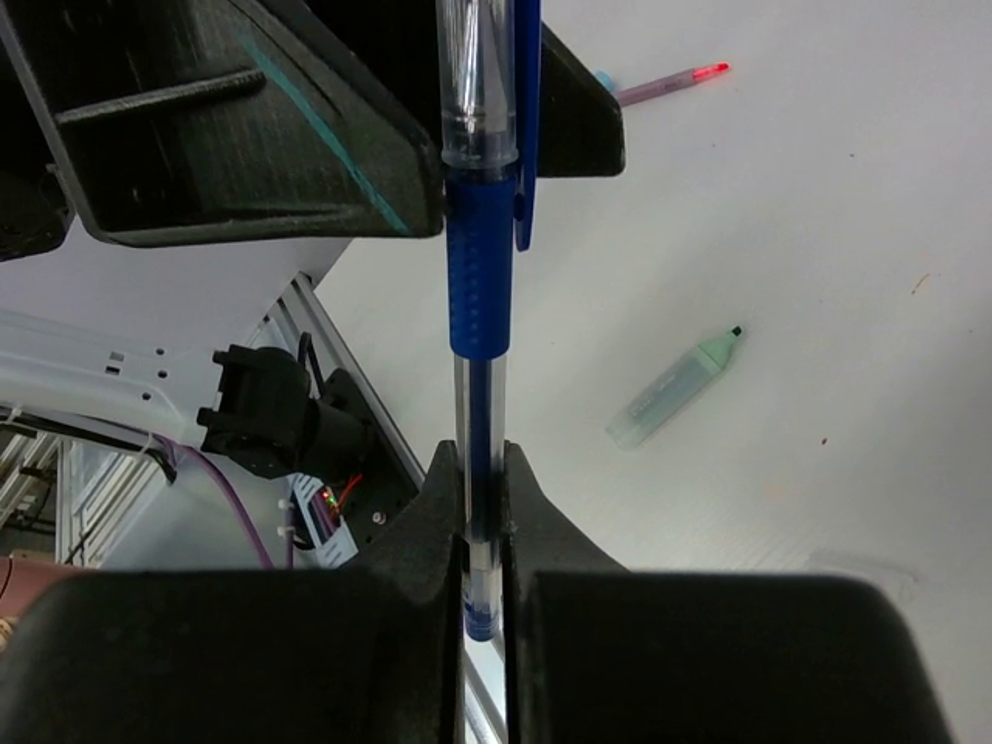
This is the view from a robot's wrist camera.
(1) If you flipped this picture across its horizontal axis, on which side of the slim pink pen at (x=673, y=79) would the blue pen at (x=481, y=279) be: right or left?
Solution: Left
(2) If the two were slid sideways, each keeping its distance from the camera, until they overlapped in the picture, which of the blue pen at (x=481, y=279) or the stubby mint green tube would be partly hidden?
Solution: The stubby mint green tube
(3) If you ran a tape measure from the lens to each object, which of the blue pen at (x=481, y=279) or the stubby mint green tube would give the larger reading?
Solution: The stubby mint green tube
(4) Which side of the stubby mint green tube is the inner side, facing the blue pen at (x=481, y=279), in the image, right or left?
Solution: Left
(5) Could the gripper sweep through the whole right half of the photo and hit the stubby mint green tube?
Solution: Yes
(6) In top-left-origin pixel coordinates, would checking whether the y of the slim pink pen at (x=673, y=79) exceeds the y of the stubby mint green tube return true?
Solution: No
